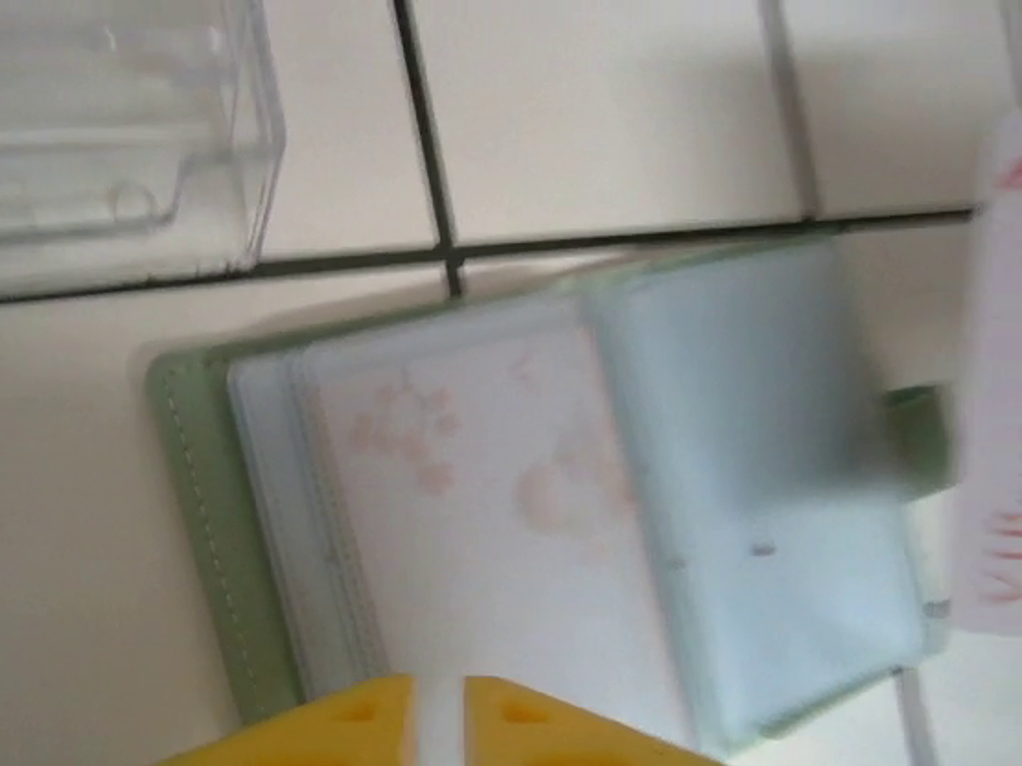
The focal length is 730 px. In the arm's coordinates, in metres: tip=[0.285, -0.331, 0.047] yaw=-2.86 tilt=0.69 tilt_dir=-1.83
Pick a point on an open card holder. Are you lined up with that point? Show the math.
Open card holder: at (580, 498)
Going straight down, the gripper lands at: (368, 671)
Gap right in the image: about 0.041 m
Gap up in the image: about 0.030 m
Image right, in the arm's axes = (cos(yaw), sin(yaw)) = (cos(-2.86), sin(-2.86)) = (-0.961, -0.278)
Image up, in the arm's axes = (-sin(yaw), cos(yaw)) = (0.278, -0.961)
Move = gap right * image right + gap up * image up = 0.041 * (-0.961, -0.278) + 0.030 * (0.278, -0.961) = (-0.031, -0.040) m
Goal = tip + move = (0.285, -0.331) + (-0.031, -0.040) = (0.254, -0.371) m
Length of the move = sqrt((-0.031)^2 + (-0.040)^2) = 0.051 m
Lined up (within 0.02 m)? 0.051 >= 0.02, so no
